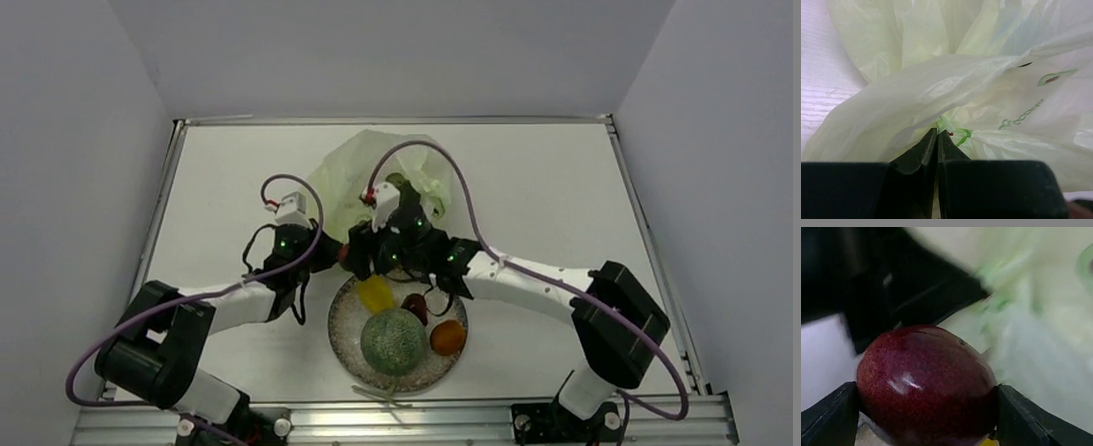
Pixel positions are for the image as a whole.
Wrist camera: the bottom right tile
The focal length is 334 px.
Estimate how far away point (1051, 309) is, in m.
0.261
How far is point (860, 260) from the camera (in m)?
0.153
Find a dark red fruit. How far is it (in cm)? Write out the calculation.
Pixel: (926, 383)
Endpoints: (858, 392), (996, 392)
Size in pixels = 996 - 858 = 138 px
Actual size ~ 5.6 cm
Depth = focal length * actual size / size in pixels = 334 * 5.6 / 138 = 13.6 cm
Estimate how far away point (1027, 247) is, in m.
0.276
